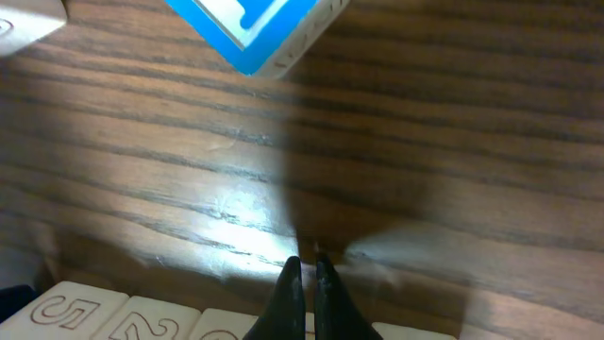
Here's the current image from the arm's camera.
Query: I'm trying to aim at the blue cube at (260, 32) — tell me the sideways and up/down shift.
Result: 0.007 metres to the left, then 0.070 metres up
Query: depth from camera for the blue cube at (260, 32)
Result: 0.057 metres
